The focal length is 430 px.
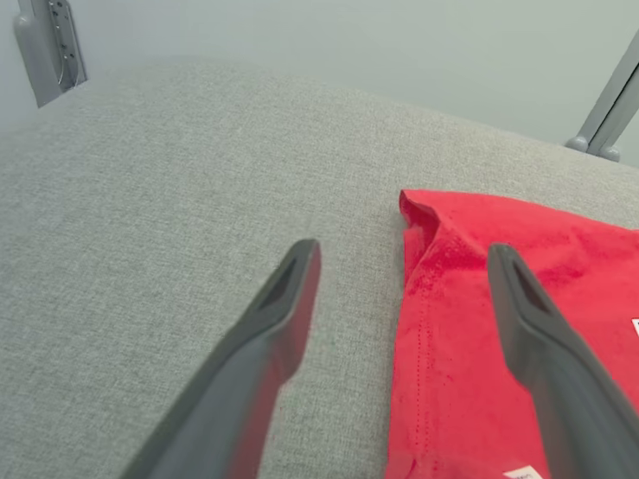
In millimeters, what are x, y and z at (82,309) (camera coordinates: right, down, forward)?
(-108, 32, 214)

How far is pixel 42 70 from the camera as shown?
28.84 inches

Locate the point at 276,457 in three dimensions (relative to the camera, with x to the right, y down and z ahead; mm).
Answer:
(-17, 87, 174)

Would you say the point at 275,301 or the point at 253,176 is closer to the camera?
the point at 275,301

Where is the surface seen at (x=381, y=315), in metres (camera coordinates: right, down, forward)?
(0.033, 0.040, 0.220)

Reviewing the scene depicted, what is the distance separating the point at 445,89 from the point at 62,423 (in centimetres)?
72.2

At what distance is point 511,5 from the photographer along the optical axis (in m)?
0.614

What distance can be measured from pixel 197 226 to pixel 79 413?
108 millimetres

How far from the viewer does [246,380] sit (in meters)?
0.073

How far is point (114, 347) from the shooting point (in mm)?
201

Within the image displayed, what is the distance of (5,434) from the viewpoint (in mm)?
176

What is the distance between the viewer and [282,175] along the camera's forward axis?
293 mm

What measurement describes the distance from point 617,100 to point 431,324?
0.705 m

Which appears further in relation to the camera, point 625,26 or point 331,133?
point 625,26

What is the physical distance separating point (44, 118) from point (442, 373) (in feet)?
1.104

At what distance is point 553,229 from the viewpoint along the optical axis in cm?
24.8

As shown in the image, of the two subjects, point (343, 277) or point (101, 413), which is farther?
point (343, 277)

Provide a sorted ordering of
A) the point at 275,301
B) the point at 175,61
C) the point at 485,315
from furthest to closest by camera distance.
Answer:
1. the point at 175,61
2. the point at 485,315
3. the point at 275,301

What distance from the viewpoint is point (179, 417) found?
6.7 cm

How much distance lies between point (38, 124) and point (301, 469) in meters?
0.307

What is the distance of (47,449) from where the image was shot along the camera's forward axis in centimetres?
17.3

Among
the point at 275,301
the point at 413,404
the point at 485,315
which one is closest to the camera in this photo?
the point at 275,301
